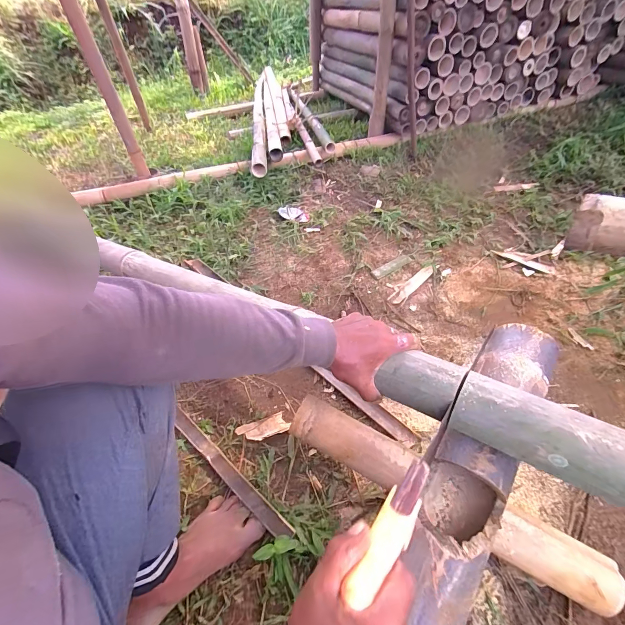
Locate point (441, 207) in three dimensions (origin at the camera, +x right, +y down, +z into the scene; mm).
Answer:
(474, -387, 1220)

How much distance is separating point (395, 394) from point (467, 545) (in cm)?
18.4

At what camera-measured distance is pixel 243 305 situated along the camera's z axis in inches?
15.38

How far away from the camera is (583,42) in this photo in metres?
1.686

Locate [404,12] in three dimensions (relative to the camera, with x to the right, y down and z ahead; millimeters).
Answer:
(400, -1307, 1447)

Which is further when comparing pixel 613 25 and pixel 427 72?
pixel 613 25

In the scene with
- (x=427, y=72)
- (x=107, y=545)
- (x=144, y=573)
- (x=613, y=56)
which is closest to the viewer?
(x=107, y=545)

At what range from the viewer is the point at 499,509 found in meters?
0.421

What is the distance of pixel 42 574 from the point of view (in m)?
0.223

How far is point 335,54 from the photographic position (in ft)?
7.620

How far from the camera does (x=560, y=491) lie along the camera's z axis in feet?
1.887

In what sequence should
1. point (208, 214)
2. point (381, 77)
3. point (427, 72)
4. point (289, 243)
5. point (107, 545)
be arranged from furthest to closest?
point (381, 77)
point (427, 72)
point (208, 214)
point (289, 243)
point (107, 545)

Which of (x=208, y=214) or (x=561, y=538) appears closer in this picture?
(x=561, y=538)

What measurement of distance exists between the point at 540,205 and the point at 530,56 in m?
1.021

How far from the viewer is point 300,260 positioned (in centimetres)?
106.1

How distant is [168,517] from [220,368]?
0.248m

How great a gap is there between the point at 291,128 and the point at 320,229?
806mm

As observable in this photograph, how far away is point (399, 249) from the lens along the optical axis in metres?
1.075

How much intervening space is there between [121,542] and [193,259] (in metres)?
0.915

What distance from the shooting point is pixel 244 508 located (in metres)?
0.566

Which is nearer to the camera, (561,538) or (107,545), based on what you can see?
(107,545)

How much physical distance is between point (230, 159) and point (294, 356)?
1.442 m

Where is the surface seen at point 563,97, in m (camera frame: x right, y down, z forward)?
(1.448, -1.239, 1.915)
